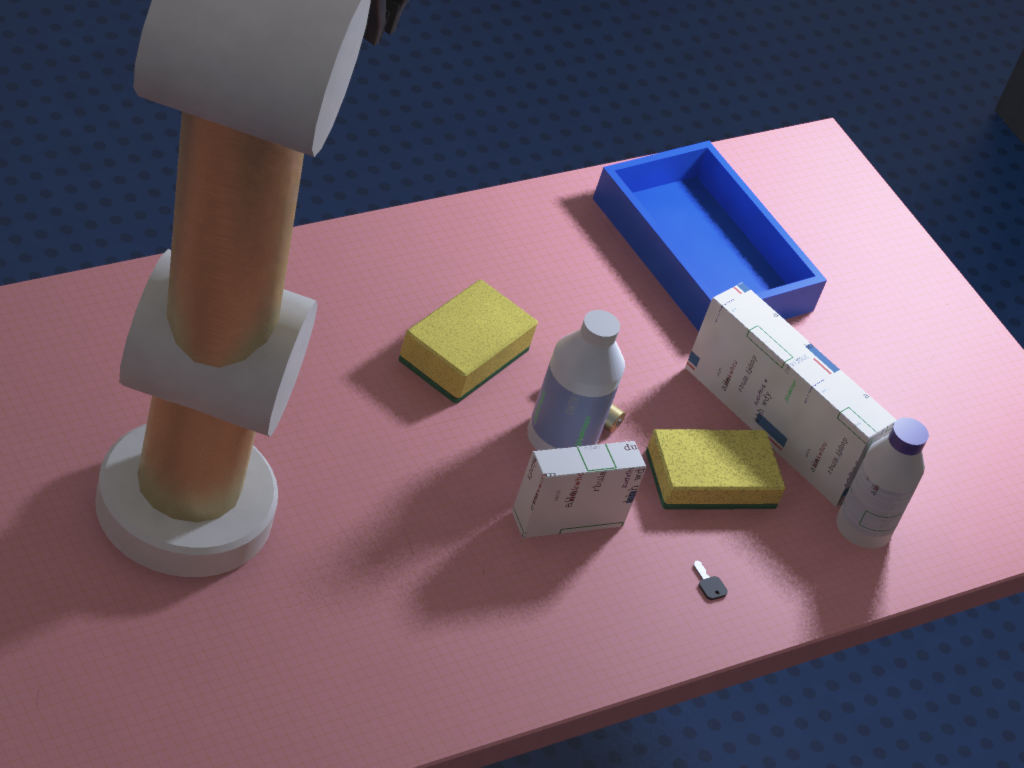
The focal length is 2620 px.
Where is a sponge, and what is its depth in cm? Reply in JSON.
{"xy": [715, 469], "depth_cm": 217.7}
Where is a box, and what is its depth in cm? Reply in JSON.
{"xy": [787, 390], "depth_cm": 220.6}
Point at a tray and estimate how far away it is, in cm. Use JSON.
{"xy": [705, 232], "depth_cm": 242.0}
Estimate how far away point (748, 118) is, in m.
3.824
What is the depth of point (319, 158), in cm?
355.1
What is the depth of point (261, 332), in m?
1.848
